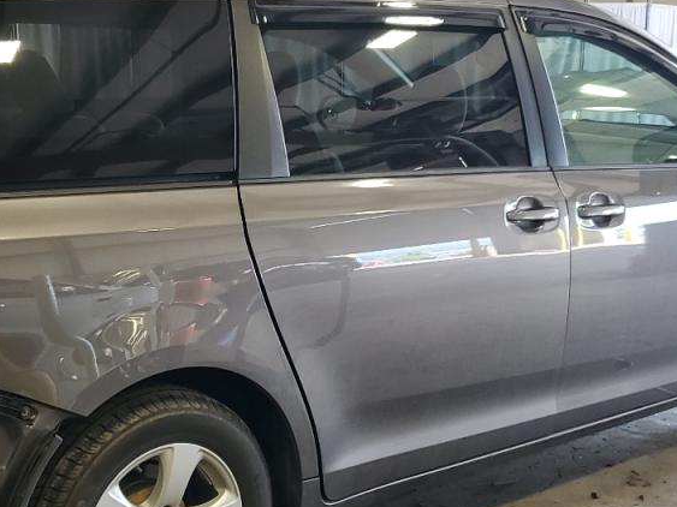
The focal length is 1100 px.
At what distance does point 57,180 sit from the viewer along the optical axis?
8.02ft

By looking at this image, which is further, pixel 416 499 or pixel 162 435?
pixel 416 499

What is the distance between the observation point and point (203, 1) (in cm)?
280

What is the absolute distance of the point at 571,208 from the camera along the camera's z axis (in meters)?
3.47

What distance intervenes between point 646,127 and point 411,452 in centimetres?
151

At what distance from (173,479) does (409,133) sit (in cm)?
120

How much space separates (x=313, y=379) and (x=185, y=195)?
1.98 feet

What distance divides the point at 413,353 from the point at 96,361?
100 centimetres

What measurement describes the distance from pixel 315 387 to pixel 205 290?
1.50 feet

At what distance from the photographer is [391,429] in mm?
3120

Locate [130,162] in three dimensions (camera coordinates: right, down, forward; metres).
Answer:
(-0.49, -0.21, 2.58)

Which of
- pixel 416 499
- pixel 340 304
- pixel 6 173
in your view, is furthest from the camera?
pixel 416 499

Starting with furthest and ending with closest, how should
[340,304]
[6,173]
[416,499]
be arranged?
[416,499], [340,304], [6,173]

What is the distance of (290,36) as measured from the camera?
2.94 m

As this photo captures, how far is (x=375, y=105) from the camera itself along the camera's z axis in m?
3.12

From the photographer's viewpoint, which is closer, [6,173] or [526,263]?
[6,173]

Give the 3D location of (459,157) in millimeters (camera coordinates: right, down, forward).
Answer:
(348, -277, 3276)

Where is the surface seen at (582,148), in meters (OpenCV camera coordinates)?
(0.77, -0.33, 3.62)

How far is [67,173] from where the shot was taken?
2.47 metres

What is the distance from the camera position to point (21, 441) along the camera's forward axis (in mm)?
2357

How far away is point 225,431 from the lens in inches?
107

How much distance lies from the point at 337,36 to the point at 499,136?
0.64m

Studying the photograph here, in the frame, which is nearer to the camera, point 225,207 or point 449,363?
point 225,207
